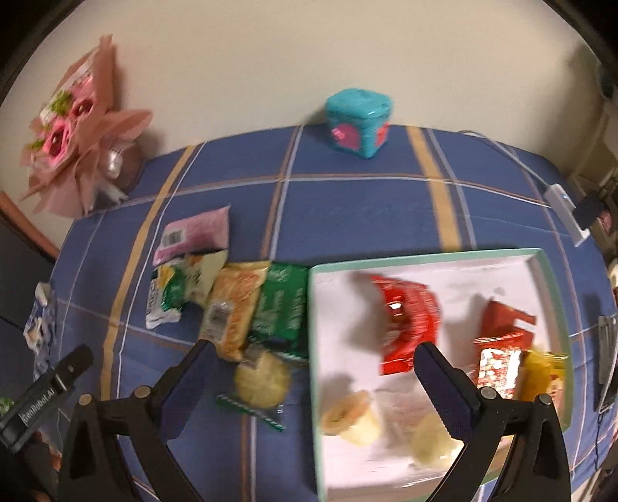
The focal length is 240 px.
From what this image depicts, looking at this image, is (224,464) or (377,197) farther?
(377,197)

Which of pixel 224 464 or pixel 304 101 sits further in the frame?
pixel 304 101

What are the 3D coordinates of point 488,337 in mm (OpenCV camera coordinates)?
(164, 62, 173)

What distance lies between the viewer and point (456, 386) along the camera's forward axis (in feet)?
0.22

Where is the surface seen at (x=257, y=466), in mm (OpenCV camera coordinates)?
(-53, 184, 165)

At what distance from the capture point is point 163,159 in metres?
0.41

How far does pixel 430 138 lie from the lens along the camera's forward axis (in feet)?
1.08

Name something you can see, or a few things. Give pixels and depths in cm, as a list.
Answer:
- tray [425, 260]: 21.2 cm

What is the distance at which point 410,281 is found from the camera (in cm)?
22.5

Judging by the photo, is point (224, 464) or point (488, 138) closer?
point (224, 464)

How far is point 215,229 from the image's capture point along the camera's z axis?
25.5 cm

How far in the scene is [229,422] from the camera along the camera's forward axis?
18.7 centimetres

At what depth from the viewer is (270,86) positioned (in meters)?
0.31

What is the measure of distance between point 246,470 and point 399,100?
553 mm

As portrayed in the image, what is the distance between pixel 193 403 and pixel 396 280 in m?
0.20

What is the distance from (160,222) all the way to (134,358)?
206mm

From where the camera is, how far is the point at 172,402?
0.06m

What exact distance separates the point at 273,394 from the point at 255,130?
1.422 ft
